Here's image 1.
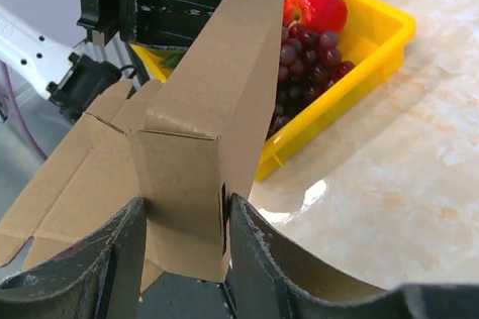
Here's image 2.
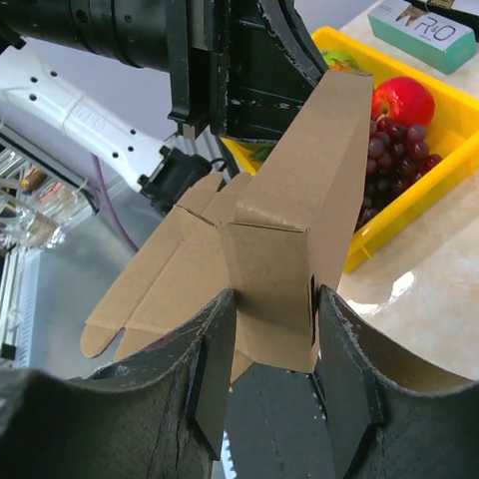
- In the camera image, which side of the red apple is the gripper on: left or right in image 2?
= left
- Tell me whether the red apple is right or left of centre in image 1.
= right
